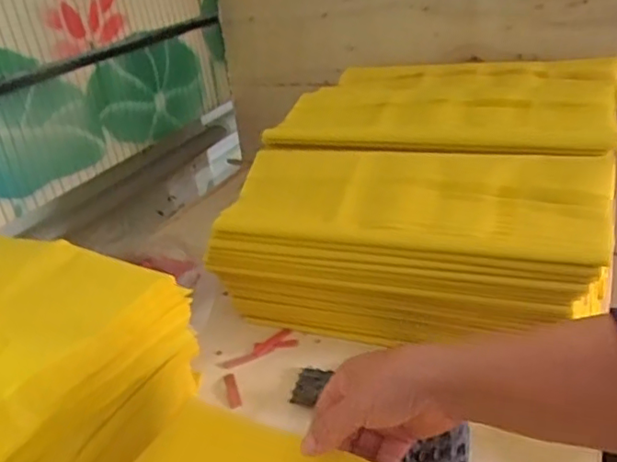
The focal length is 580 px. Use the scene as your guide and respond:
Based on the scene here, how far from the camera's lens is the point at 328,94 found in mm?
782

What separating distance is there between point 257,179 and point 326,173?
0.076m

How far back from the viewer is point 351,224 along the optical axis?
547 mm

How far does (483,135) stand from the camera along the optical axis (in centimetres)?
58.2

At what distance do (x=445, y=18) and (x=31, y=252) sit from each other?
0.665 metres

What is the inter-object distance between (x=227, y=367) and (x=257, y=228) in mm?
149

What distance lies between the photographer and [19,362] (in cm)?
42.5

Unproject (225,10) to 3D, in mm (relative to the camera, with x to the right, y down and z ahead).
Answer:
(-141, -379, 999)

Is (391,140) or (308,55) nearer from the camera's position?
(391,140)

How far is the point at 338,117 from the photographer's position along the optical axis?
27.01 inches

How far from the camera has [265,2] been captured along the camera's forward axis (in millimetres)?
962

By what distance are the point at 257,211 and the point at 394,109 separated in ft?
0.675

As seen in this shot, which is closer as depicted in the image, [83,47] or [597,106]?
[597,106]

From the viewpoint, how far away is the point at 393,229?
1.727 feet

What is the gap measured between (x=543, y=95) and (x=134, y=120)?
0.563 m

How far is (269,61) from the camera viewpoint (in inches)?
39.25

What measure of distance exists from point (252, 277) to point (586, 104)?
400 mm

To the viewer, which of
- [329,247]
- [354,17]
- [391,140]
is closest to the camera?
[329,247]

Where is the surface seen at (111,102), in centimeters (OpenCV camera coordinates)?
(-27.3, -18.0, 82.2)

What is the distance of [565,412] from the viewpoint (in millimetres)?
347

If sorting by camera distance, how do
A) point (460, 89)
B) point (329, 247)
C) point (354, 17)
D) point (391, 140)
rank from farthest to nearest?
point (354, 17)
point (460, 89)
point (391, 140)
point (329, 247)

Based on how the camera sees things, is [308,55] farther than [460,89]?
Yes

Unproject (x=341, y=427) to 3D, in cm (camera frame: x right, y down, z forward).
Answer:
(2.3, 13.2, 39.5)
